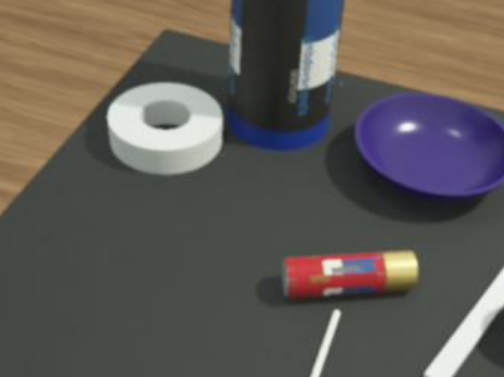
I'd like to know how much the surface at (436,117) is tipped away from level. 45 degrees
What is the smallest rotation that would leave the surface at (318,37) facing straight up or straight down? 90 degrees
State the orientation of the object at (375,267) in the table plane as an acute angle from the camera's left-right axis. 6 degrees
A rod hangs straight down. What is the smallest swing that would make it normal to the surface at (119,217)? 0 degrees
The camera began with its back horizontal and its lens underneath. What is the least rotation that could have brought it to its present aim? 49 degrees
